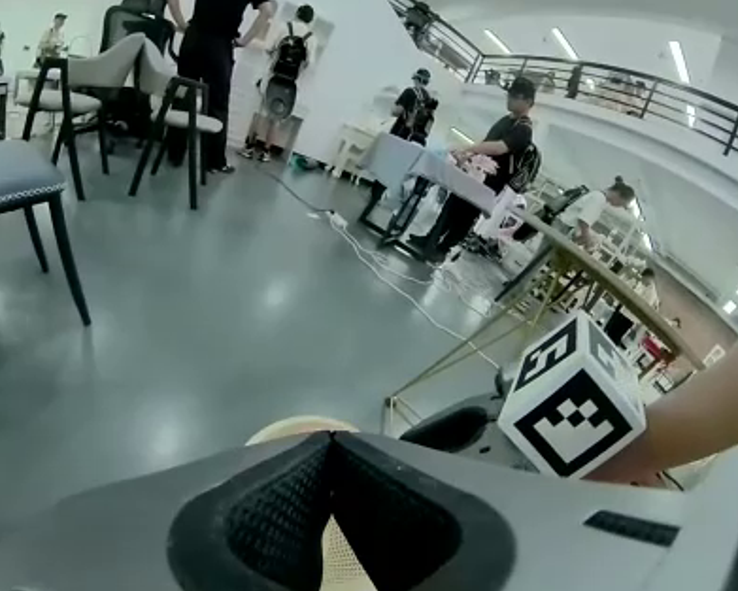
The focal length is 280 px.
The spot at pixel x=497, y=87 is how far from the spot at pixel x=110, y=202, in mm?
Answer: Approx. 6798 mm.
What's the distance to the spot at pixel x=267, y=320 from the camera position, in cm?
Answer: Approx. 99.0 cm.
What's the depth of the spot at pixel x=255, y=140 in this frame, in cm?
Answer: Approx. 308.4 cm.
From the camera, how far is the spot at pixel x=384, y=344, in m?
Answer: Approx. 1.233 m.
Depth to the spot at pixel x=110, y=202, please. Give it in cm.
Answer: Approx. 104.2 cm.
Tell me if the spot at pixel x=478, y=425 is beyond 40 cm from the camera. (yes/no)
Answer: No.
